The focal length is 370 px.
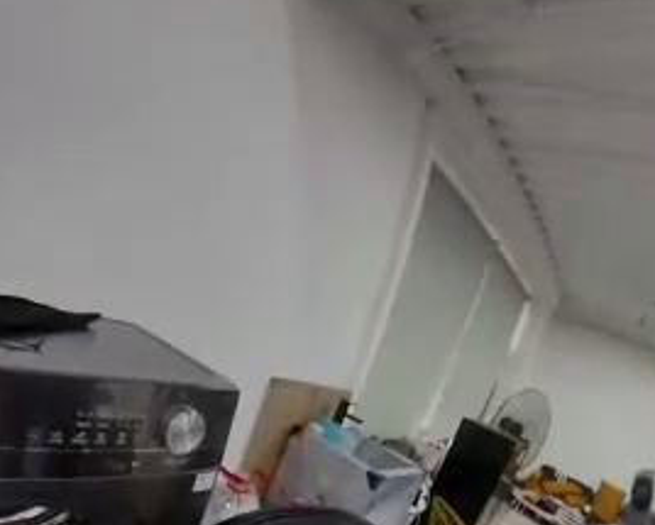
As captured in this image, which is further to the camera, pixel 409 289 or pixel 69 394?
pixel 409 289

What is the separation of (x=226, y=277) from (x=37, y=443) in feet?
3.371

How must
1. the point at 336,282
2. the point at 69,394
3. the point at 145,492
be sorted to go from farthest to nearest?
the point at 336,282
the point at 145,492
the point at 69,394

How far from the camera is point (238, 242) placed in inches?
51.48

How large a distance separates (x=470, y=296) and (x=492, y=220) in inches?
24.40

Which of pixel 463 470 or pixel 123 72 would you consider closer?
pixel 123 72

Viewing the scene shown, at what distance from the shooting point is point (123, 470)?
0.344 metres

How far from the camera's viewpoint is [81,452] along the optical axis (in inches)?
11.93

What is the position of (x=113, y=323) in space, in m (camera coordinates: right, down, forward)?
(-0.451, 0.112, 0.698)

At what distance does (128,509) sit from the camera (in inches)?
13.82

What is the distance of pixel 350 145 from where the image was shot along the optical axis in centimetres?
171.1

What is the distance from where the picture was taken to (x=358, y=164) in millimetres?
1755

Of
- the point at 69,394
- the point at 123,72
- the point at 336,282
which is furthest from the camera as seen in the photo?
the point at 336,282

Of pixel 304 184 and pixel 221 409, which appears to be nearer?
pixel 221 409

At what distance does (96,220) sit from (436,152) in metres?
1.988

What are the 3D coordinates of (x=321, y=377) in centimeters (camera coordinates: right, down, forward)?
(-1.1, 53.3, 173.6)

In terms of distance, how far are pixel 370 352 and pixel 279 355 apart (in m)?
0.610

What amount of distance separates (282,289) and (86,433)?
117.9 centimetres

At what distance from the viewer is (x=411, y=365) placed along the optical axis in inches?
105.17

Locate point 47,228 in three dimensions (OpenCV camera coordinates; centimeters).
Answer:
(-72.4, -14.5, 83.0)

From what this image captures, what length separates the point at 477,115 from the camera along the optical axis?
2406 millimetres

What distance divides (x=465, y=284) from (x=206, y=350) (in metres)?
2.421

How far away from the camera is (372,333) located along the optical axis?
6.437 ft
